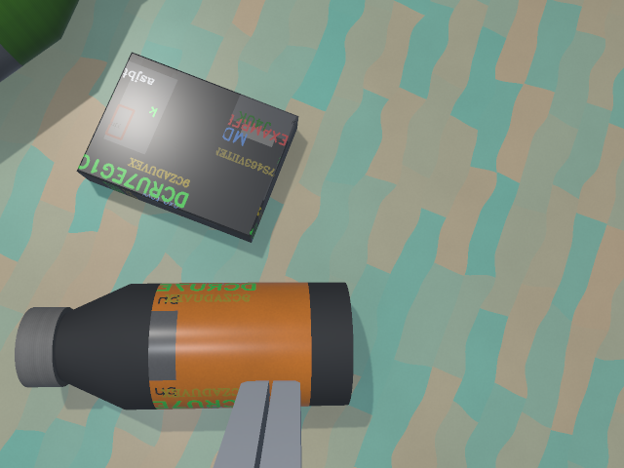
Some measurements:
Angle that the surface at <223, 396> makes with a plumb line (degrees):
41
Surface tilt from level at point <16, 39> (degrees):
79
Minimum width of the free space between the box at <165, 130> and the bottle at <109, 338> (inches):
0.8
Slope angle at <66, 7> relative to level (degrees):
85
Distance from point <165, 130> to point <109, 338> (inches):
3.6
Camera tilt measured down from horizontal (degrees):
81
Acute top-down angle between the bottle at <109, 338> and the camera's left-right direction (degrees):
1
